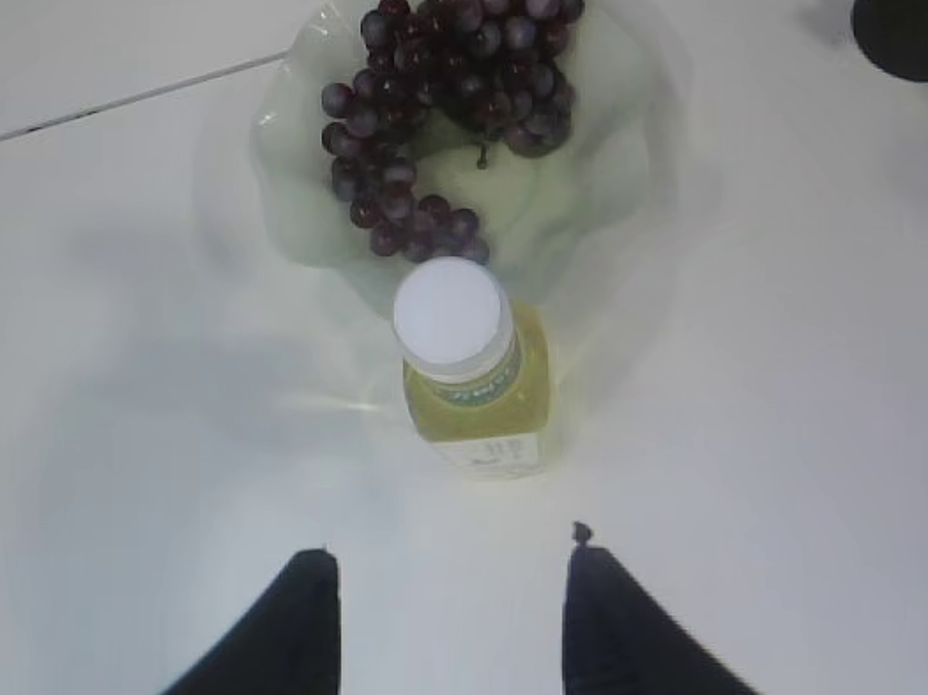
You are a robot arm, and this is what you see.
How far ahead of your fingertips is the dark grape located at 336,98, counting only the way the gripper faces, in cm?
40.8 centimeters
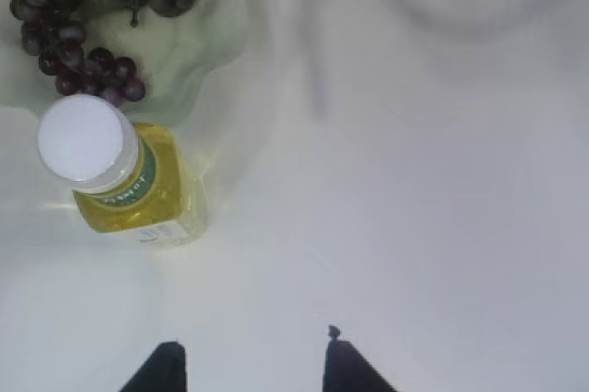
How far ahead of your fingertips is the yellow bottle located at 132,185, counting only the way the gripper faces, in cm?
14.9 centimeters
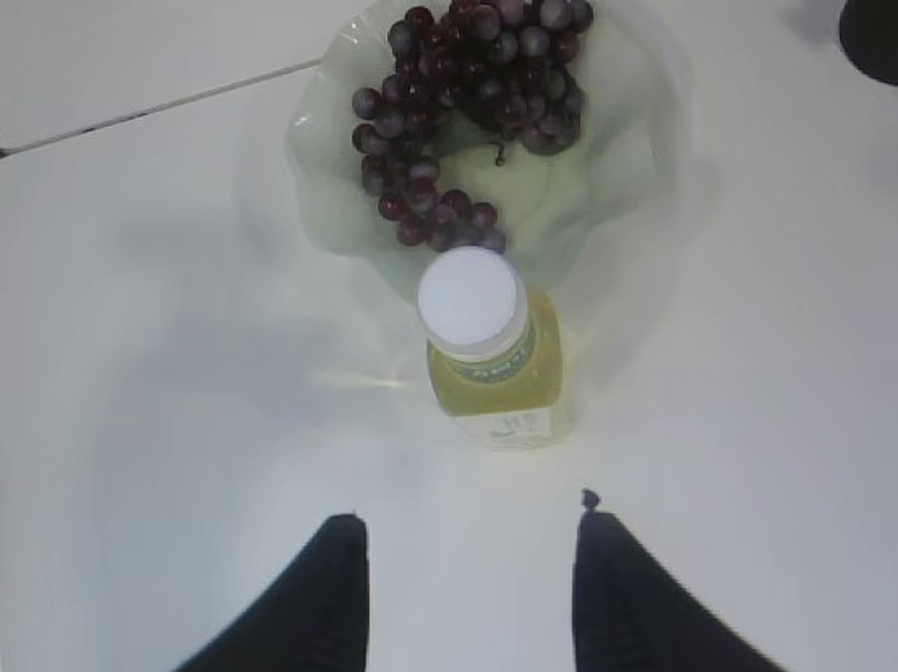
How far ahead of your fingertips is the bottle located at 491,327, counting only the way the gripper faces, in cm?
17.0 centimeters
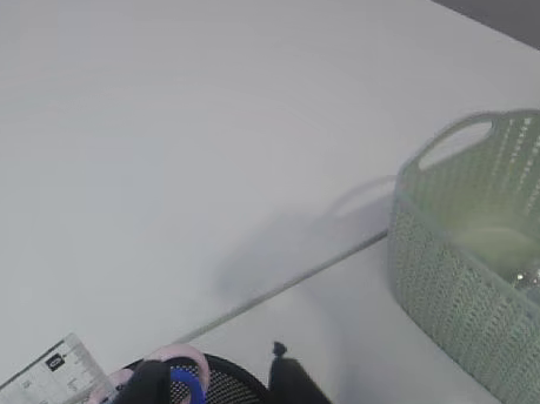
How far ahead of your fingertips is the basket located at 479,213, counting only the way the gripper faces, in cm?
29.5 centimeters
